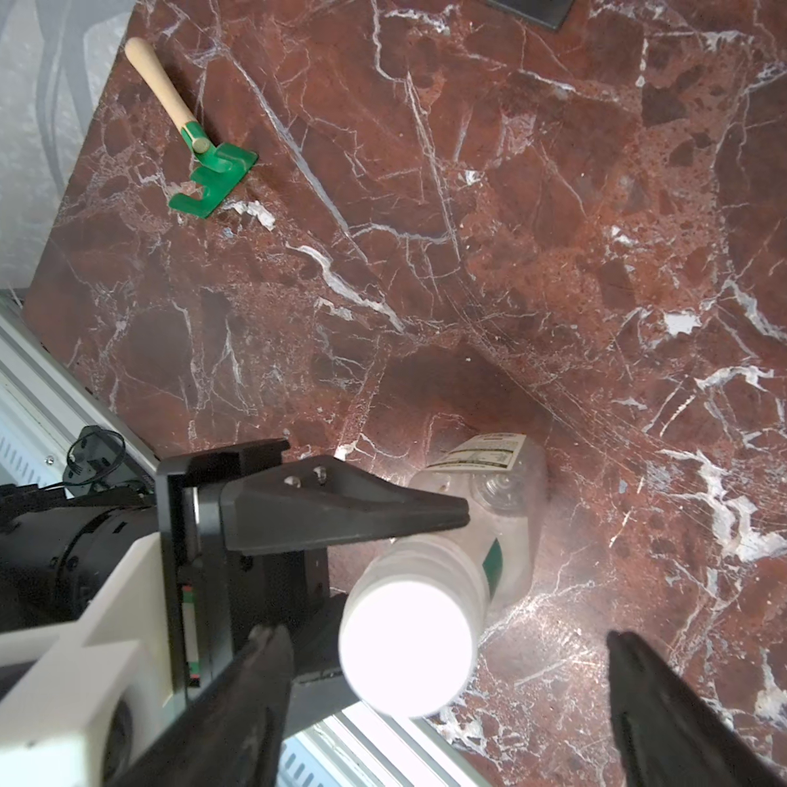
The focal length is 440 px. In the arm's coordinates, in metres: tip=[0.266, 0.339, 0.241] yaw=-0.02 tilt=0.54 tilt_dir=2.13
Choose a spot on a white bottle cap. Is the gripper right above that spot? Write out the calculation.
White bottle cap: at (412, 624)
Spot straight below the gripper: (480, 589)
Offset right in the picture ≈ -0.017 m
Offset up in the picture ≈ -0.008 m
Picture right, in the arm's axes = (cos(yaw), sin(yaw)) = (cos(-0.02), sin(-0.02)) = (1.000, -0.020)
Picture up, in the arm's axes = (-sin(yaw), cos(yaw)) = (0.020, 1.000)
Move = offset right * picture right + offset up * picture up = -0.017 * (1.000, -0.020) + (-0.008) * (0.020, 1.000) = (-0.017, -0.008) m
Goal = tip + move = (0.266, 0.339) + (-0.017, -0.008) = (0.249, 0.331) m
Distance to move = sqrt((-0.017)^2 + (-0.008)^2) = 0.019 m
Lined up (within 0.02 m)? 0.019 < 0.02, so yes
